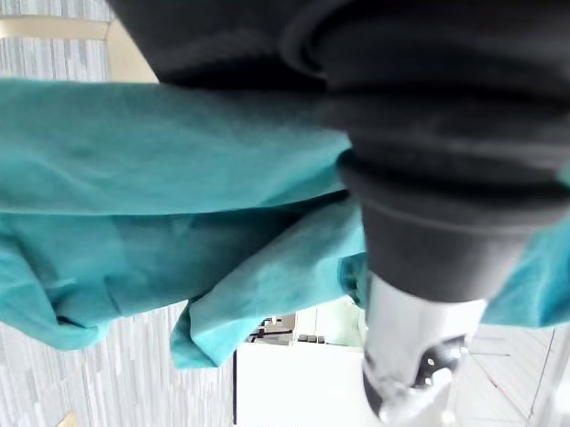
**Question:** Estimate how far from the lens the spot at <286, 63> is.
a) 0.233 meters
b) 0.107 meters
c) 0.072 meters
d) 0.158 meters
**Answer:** c

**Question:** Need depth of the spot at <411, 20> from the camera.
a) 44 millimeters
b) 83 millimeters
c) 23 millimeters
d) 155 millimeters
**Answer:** a

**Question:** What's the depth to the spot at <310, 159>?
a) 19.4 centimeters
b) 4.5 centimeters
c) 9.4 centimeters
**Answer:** c

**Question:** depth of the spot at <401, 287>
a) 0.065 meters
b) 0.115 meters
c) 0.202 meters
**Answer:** a

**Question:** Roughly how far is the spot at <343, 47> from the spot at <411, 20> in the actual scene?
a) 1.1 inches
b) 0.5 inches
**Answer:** b

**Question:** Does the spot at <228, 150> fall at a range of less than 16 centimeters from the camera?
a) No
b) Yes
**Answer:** b

